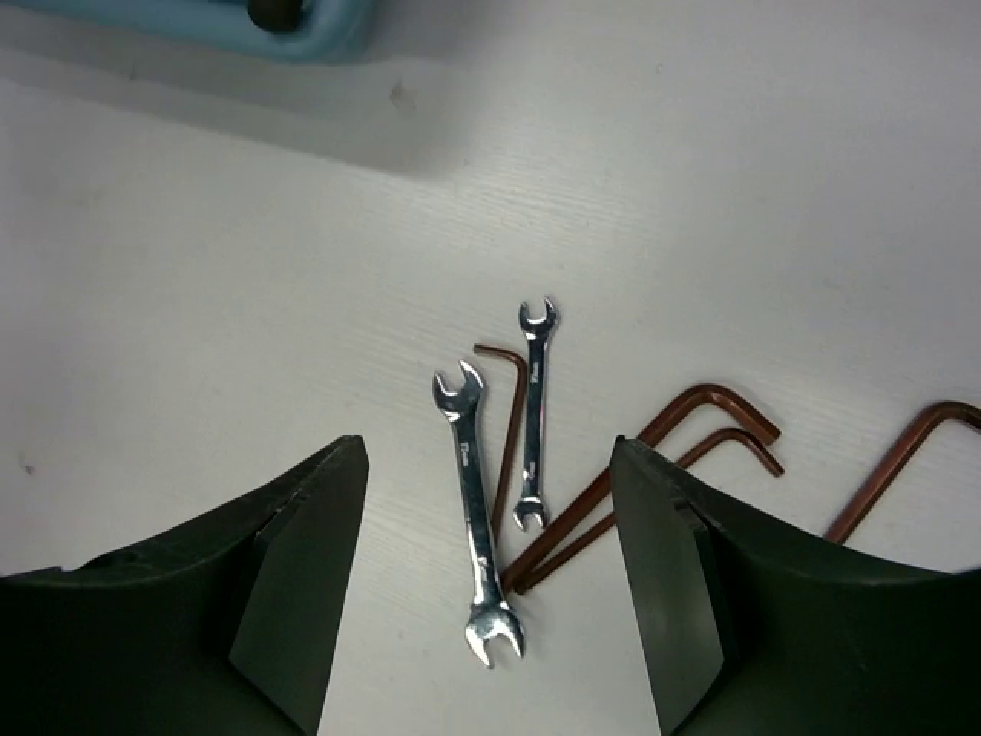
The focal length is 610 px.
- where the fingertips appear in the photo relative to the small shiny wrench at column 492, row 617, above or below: Above.
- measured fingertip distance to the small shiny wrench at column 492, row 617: 0.204 metres.
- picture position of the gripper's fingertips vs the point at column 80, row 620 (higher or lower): Higher.
